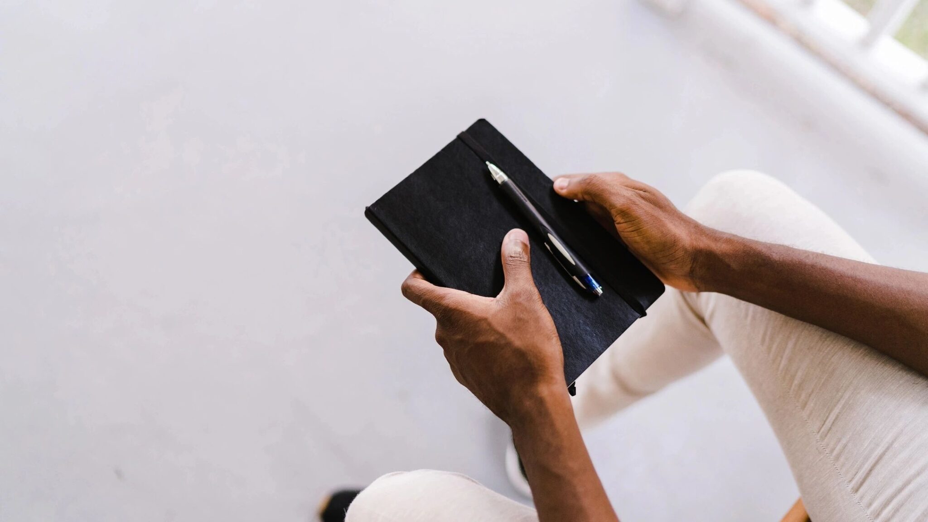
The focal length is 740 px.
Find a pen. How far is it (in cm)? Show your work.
Location: (547, 233)
Endpoints: (487, 161), (597, 295)
Size in the image = √((597 - 487)² + (295 - 161)²) = 173 px
Actual size ≈ 13.3 cm
Depth = focal length · actual size / size in the image = 740 · 13.3 / 173 = 56.9 cm
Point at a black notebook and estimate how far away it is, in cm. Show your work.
Location: (479, 223)
Endpoints: (409, 176), (638, 318)
Size in the image = √((638 - 409)² + (318 - 176)²) = 269 px
Actual size ≈ 20.8 cm
Depth = focal length · actual size / size in the image = 740 · 20.8 / 269 = 57.2 cm
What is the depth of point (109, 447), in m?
0.800
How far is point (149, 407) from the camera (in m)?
0.812
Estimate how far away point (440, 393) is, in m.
0.849
